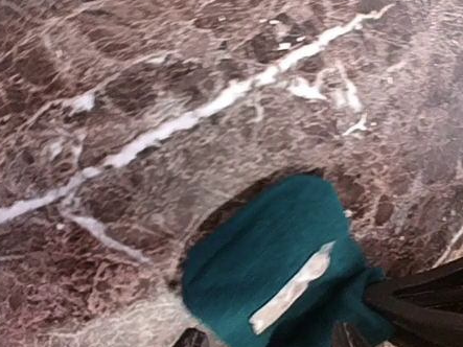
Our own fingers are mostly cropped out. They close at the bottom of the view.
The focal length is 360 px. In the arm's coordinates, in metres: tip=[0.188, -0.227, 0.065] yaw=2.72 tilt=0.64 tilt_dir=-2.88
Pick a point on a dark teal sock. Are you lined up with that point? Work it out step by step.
Dark teal sock: at (248, 259)
Spot straight below the gripper: (204, 281)
Gap right in the picture ≈ 0.018 m
Gap up in the picture ≈ 0.007 m
Picture right, in the arm's axes = (cos(yaw), sin(yaw)) = (cos(2.72), sin(2.72)) = (-0.912, 0.409)
Picture up, in the arm's axes = (-sin(yaw), cos(yaw)) = (-0.409, -0.912)
Move = gap right × picture right + gap up × picture up = 0.018 × (-0.912, 0.409) + 0.007 × (-0.409, -0.912) = (-0.019, 0.001) m
New position = tip + move = (0.188, -0.227) + (-0.019, 0.001) = (0.169, -0.226) m
Distance to move = √((-0.019)² + 0.001²) = 0.019 m
Lined up (within 0.02 m)? 0.019 < 0.02, so yes
